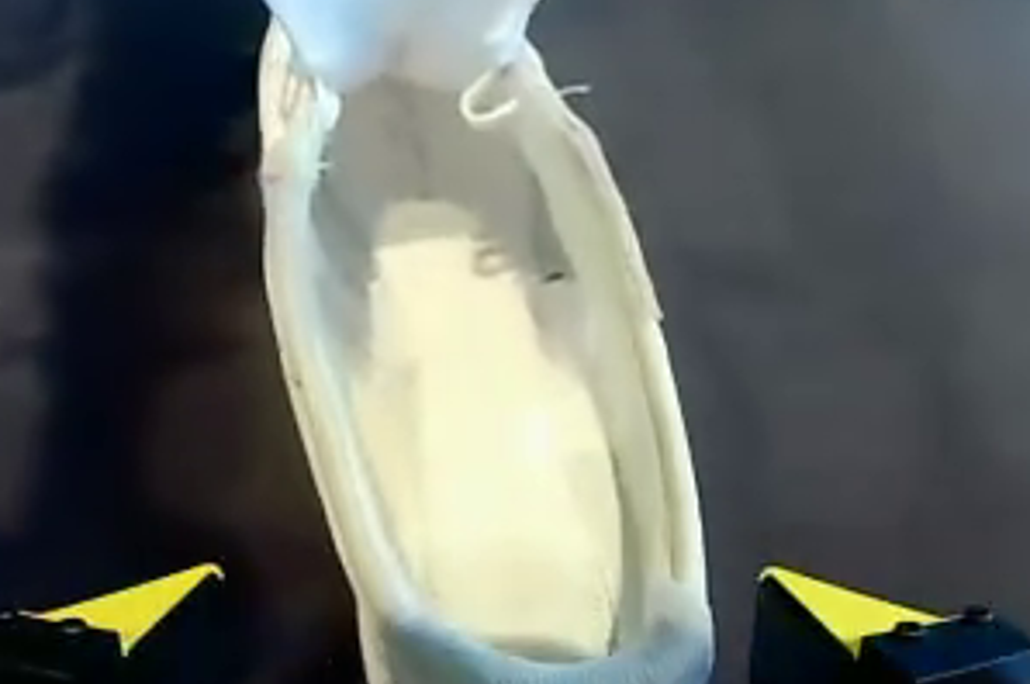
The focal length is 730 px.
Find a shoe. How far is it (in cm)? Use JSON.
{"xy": [464, 312], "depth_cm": 23.4}
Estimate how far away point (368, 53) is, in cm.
18.0
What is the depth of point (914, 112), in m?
0.292
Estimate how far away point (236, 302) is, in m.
0.250
